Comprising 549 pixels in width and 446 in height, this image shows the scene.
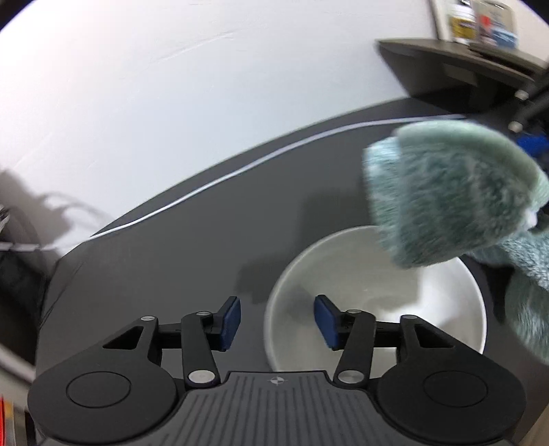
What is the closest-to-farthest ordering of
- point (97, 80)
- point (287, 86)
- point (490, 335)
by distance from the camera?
point (490, 335), point (97, 80), point (287, 86)

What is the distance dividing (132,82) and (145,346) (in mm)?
388

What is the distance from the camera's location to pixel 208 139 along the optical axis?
39.5 cm

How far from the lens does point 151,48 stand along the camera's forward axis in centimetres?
26.3

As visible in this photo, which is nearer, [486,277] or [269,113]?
[486,277]

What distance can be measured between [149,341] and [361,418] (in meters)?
0.069

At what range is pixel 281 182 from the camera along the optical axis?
13.25 inches

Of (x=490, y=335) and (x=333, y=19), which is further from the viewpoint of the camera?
(x=333, y=19)

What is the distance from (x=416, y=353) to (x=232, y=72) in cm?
40.9

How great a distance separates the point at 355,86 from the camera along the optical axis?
0.398 metres

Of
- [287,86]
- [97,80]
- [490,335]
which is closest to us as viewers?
[490,335]

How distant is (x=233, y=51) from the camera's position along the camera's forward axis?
30.8 centimetres

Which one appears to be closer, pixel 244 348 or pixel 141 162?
pixel 244 348

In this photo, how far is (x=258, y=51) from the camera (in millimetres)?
318

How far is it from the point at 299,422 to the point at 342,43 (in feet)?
1.577

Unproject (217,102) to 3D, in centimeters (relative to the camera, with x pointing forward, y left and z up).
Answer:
(35.8, 9.8, 21.3)

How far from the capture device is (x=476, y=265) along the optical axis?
17.5cm

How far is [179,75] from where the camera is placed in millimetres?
308

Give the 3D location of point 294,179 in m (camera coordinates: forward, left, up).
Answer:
(0.332, -0.021, 0.076)

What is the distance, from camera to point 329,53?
34.4 cm

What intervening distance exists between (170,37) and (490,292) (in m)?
0.484

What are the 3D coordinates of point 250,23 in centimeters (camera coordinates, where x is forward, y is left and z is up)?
(28.1, 4.2, 31.9)

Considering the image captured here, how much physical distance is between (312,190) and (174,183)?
10.16 inches
